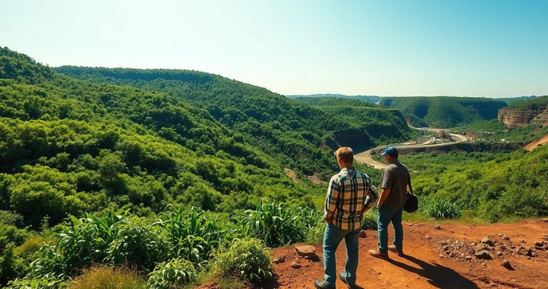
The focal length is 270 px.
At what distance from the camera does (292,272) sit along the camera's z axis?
435 cm

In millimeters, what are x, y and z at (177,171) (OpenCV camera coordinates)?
(-10818, 3040, 30219)

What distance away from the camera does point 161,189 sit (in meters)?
24.7

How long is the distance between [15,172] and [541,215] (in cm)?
3071

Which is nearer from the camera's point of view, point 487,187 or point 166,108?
point 487,187

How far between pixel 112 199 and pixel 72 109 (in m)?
21.0

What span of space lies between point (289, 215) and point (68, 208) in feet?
58.3

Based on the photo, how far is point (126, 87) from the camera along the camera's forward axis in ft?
200

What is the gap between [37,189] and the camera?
1709 cm

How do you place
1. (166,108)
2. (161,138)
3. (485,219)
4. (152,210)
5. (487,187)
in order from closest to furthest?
1. (485,219)
2. (487,187)
3. (152,210)
4. (161,138)
5. (166,108)

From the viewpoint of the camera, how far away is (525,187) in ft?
35.5

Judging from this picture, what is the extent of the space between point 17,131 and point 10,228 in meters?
16.0

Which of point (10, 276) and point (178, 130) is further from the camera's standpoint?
point (178, 130)

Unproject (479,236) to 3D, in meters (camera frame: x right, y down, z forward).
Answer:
(4.72, 2.10, 6.16)

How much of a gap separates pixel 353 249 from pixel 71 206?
19.9 meters

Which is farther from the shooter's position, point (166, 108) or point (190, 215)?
point (166, 108)

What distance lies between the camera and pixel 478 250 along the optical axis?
513 cm

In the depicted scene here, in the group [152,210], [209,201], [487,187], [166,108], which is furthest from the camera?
[166,108]

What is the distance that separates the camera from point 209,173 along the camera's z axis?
34219 millimetres

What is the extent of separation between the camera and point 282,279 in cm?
417

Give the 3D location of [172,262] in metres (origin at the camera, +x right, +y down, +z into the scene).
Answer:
(-1.55, 1.79, 4.09)

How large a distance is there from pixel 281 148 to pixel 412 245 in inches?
2635

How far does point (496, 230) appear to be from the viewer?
6.71m
